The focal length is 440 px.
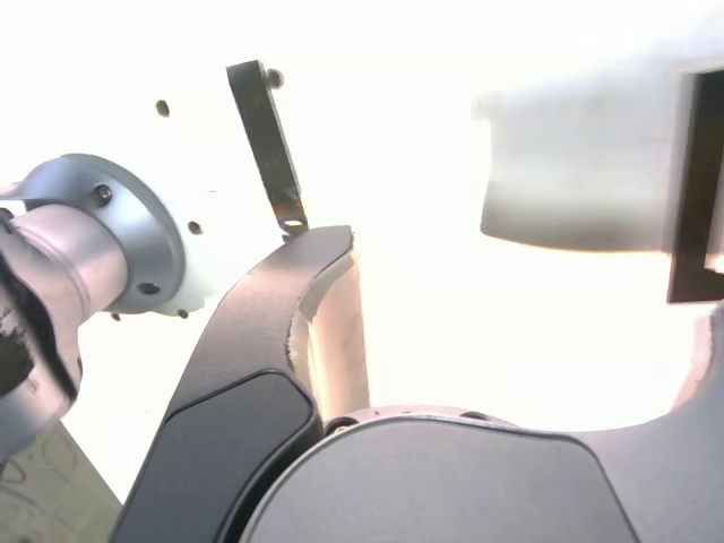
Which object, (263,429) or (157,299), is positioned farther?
(157,299)

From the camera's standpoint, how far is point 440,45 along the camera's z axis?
182 millimetres

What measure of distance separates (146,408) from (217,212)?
21.0 centimetres

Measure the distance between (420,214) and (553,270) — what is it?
7.3cm

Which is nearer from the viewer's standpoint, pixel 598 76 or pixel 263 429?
pixel 263 429

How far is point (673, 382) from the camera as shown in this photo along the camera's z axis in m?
0.24

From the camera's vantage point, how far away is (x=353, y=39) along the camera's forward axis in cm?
18.9

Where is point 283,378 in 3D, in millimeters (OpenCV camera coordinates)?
(-13, 18, 74)

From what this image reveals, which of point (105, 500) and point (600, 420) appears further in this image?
point (105, 500)

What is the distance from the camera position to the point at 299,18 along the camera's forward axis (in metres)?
0.19

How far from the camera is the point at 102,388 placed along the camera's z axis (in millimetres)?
364

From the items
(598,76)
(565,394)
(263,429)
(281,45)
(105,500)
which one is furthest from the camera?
(105,500)

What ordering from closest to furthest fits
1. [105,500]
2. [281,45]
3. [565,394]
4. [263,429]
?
[263,429] → [281,45] → [565,394] → [105,500]

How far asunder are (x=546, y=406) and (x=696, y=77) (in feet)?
0.60

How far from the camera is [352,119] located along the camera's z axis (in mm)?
206

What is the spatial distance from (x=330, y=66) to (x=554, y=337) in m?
0.18

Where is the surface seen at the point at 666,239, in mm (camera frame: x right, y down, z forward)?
(141, -15, 200)

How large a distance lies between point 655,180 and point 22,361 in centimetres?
29.0

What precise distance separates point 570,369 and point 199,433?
0.23 metres

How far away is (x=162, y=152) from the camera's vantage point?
0.782 feet

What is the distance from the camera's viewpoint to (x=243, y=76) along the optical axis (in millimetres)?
208

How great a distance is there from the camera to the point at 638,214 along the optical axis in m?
0.20

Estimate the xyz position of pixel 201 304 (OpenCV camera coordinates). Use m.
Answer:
(-0.103, 0.021, 0.289)
